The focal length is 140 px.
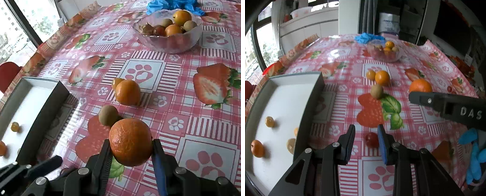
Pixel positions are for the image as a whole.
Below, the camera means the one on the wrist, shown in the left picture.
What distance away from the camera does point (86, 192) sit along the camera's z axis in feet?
0.202

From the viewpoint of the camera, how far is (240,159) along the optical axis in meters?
0.105

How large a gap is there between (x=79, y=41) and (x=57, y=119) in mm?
274

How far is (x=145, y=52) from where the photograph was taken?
262 mm

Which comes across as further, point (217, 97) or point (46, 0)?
point (46, 0)

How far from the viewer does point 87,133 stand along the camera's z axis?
198 millimetres

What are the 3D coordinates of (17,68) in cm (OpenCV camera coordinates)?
(-101.5, -30.2, 113.5)

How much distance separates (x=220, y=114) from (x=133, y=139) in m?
0.122

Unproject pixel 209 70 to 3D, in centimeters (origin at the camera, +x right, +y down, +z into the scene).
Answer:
(13.3, -4.4, 18.7)

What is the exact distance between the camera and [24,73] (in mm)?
379

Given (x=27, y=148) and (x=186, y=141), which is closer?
(x=186, y=141)

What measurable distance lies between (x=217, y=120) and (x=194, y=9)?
333 mm

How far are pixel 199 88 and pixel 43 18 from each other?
218.9 cm

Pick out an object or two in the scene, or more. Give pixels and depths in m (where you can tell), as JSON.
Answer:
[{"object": "big mandarin", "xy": [130, 141], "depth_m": 0.095}, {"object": "tray", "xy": [45, 99]}]

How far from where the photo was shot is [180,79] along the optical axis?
0.197 metres

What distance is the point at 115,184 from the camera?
0.143m

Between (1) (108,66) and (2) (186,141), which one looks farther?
(1) (108,66)

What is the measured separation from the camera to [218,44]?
0.211 meters
